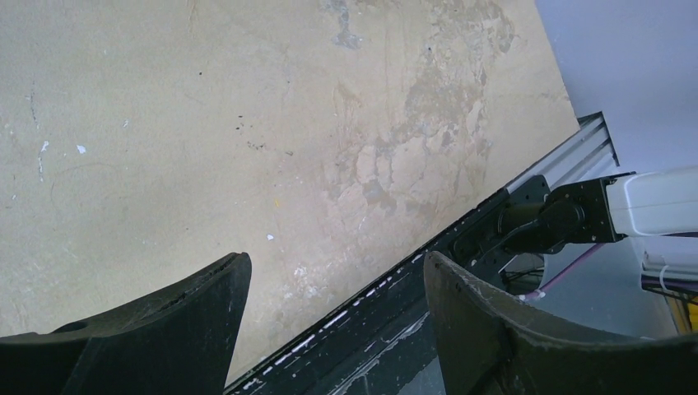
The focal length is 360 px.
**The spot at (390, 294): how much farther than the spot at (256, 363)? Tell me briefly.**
About 0.066 metres.

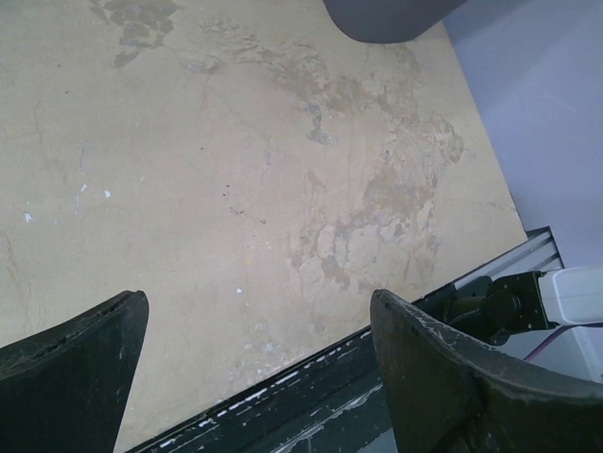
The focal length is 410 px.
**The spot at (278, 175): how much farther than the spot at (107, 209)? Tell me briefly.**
About 0.108 metres.

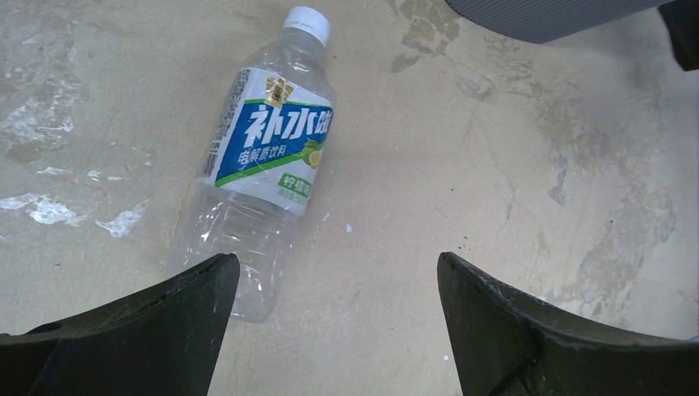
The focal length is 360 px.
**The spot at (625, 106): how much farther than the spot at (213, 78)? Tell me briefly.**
About 0.225 metres.

